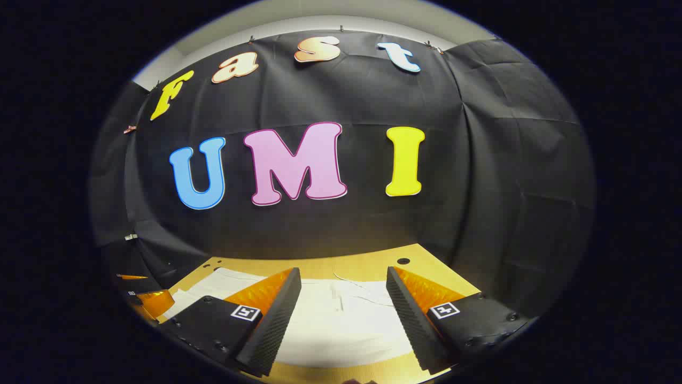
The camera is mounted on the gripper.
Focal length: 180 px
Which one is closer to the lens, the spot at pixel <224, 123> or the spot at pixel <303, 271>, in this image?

the spot at pixel <224, 123>

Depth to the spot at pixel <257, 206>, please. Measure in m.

around 0.544 m

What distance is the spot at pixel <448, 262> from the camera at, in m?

around 0.675 m

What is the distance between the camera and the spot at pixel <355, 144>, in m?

around 0.554 m

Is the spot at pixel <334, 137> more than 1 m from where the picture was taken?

no

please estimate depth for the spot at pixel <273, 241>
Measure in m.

around 0.596 m

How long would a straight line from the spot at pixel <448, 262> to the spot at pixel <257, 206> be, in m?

around 0.921 m

